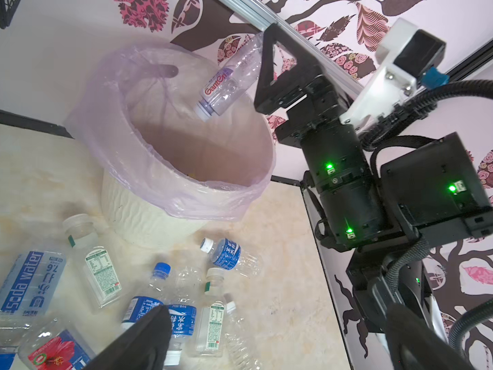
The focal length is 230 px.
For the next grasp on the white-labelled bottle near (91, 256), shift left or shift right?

left

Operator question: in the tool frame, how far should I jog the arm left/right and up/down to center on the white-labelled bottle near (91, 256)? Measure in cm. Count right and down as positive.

[-30.8, 18.2]

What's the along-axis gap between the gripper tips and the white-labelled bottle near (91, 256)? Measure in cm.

23.9

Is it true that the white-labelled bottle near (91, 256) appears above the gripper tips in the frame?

yes

